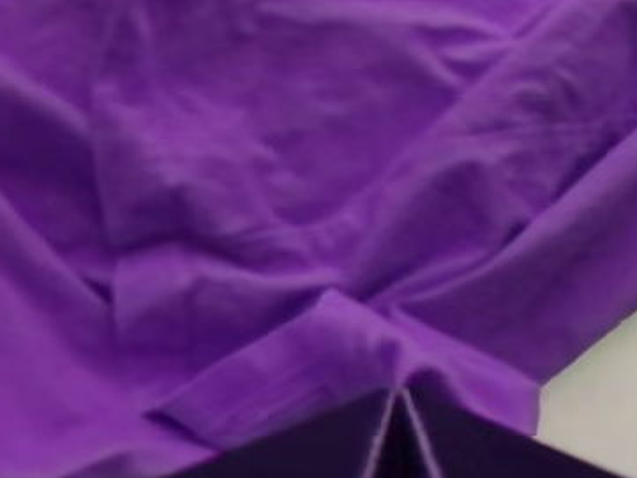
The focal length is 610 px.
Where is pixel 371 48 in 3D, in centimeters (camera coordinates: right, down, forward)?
(1.5, -5.8, 18.0)

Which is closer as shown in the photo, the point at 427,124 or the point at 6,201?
the point at 6,201

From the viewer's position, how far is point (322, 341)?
0.16m

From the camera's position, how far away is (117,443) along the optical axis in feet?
0.50

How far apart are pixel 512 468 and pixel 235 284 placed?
111 millimetres

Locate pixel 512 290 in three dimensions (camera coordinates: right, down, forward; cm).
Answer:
(6.1, 1.6, 18.6)

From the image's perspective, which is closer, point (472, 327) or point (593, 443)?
point (472, 327)

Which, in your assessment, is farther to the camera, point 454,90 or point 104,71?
point 454,90

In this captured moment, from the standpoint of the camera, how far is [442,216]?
0.18 metres

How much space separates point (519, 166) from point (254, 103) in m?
0.09

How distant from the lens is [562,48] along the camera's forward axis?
19.1cm

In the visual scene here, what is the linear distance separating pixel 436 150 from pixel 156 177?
83 mm

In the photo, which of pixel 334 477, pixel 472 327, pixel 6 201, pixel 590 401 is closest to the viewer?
pixel 334 477

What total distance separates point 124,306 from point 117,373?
0.02 m

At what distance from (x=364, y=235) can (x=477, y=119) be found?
0.05 meters

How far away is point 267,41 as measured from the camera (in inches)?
6.89

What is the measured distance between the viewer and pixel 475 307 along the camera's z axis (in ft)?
0.60

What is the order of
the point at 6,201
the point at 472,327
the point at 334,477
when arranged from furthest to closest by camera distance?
the point at 472,327
the point at 6,201
the point at 334,477

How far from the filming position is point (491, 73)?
18.8cm

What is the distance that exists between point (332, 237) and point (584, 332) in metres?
0.10

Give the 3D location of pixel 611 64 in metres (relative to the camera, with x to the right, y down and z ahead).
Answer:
(0.106, -0.065, 0.199)

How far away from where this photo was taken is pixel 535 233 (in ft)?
0.60

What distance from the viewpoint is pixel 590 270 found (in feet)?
0.65
